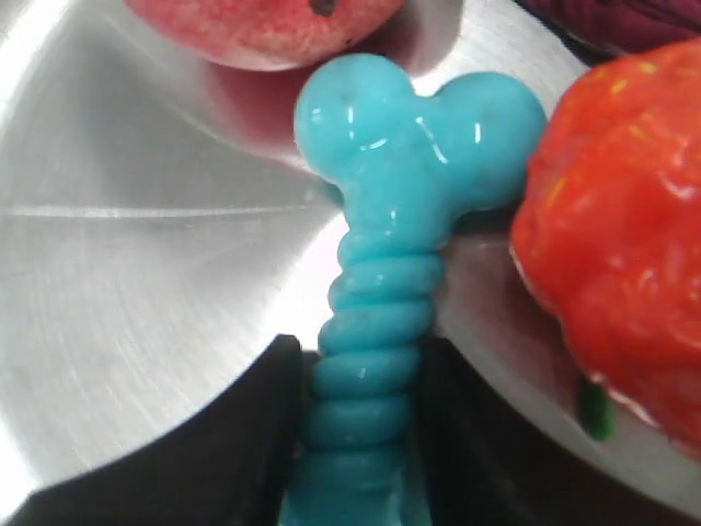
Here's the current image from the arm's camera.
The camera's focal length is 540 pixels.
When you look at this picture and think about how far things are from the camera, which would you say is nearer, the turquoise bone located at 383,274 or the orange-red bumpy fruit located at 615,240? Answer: the orange-red bumpy fruit
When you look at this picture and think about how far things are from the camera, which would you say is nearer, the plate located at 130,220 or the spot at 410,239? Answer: the spot at 410,239
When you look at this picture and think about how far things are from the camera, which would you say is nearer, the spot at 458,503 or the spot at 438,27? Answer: the spot at 458,503
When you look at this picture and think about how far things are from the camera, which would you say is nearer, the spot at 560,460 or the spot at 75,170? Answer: the spot at 560,460
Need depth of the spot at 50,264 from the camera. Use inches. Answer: 5.6 in
